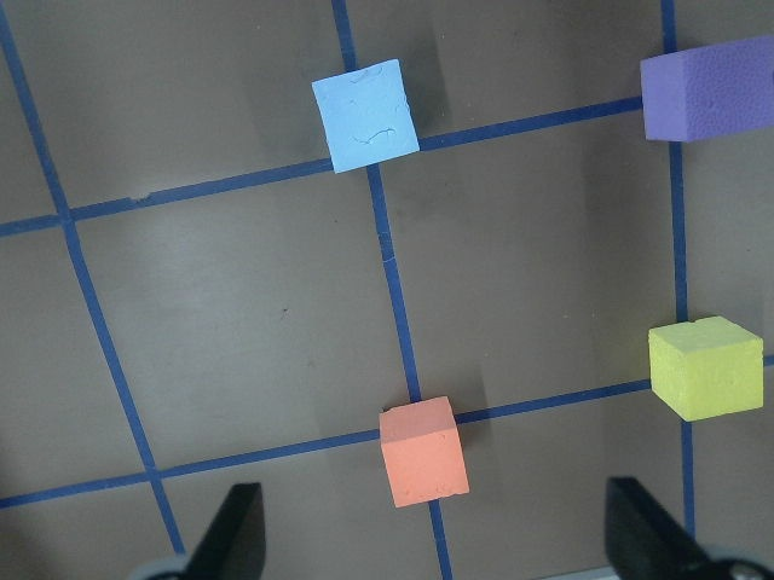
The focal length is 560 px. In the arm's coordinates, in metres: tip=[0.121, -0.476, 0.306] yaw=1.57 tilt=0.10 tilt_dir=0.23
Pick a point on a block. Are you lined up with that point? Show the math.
Block: at (710, 91)
Spot straight below the gripper: (395, 281)
Offset right in the image ≈ 0.210 m
Offset up in the image ≈ 0.136 m
Image right, in the arm's axes = (cos(yaw), sin(yaw)) = (cos(1.57), sin(1.57)) = (0.001, 1.000)
Image up, in the arm's axes = (-sin(yaw), cos(yaw)) = (-1.000, 0.001)
Move = offset right * image right + offset up * image up = 0.210 * (0.001, 1.000) + 0.136 * (-1.000, 0.001) = (-0.136, 0.210) m
New position = tip + move = (0.121, -0.476) + (-0.136, 0.210) = (-0.015, -0.266) m
Length of the move = sqrt((-0.136)^2 + 0.210^2) = 0.250 m
Lined up (within 0.02 m)? 0.250 >= 0.02, so no
